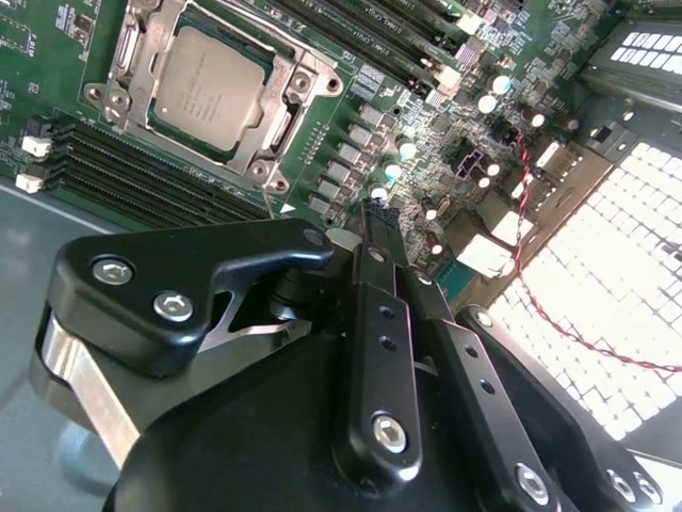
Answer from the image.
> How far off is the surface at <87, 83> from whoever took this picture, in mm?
190 mm
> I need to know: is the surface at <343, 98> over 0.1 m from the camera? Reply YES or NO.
YES
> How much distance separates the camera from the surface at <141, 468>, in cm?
5.3 cm
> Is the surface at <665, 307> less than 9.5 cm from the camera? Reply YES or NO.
NO
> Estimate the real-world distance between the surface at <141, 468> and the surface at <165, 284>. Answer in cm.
3.3 cm
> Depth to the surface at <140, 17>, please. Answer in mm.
172 mm
